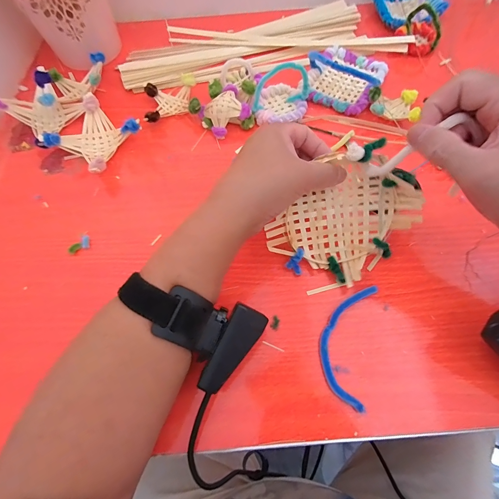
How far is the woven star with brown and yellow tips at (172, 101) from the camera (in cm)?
38.4
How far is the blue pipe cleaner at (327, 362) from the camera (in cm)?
26.4
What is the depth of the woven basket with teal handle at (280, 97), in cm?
36.4
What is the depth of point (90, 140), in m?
0.342
